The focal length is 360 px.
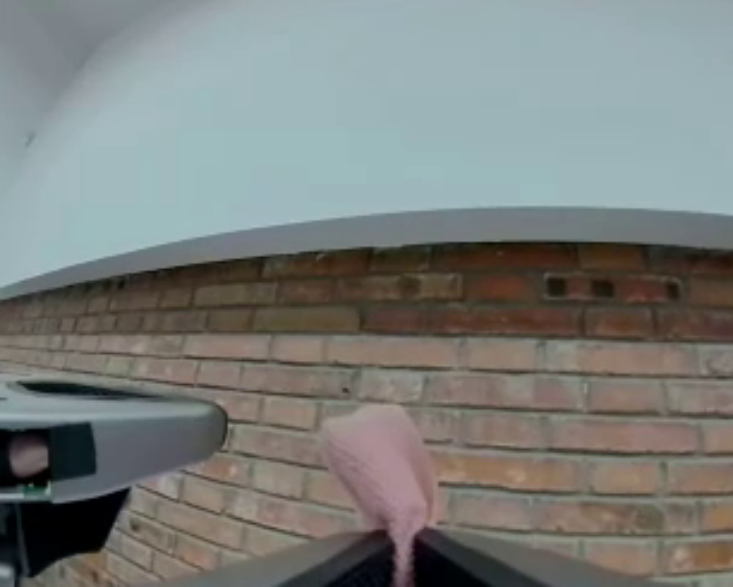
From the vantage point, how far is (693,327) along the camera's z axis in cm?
42.7

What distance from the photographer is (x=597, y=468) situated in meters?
0.40

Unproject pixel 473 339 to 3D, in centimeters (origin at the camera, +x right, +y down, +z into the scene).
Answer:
(16.7, 7.0, 54.7)

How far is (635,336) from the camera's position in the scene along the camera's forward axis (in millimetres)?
457

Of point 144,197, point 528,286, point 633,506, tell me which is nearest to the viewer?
point 633,506

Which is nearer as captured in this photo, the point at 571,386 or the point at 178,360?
the point at 571,386

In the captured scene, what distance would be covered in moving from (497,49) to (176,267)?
0.86m

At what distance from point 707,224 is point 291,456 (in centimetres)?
73.9

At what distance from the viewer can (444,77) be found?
607 mm

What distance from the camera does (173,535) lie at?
58.8 centimetres

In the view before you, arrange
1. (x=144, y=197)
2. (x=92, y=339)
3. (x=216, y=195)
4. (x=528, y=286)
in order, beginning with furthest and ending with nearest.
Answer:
(x=92, y=339) → (x=144, y=197) → (x=216, y=195) → (x=528, y=286)

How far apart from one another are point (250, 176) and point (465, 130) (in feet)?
1.28

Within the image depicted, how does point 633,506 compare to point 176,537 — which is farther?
point 176,537

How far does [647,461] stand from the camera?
1.252ft

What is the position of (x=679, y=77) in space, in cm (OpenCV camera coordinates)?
(51.9, -39.7, 45.7)

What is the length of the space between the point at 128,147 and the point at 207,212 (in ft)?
1.85

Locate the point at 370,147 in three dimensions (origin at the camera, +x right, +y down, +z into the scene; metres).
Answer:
(0.003, -0.241, 0.588)

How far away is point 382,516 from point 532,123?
579mm

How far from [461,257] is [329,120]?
0.35 metres

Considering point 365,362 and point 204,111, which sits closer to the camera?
point 365,362

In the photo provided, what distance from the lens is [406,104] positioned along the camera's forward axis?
606 mm

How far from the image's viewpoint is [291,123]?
2.268 ft

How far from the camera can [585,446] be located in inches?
16.61
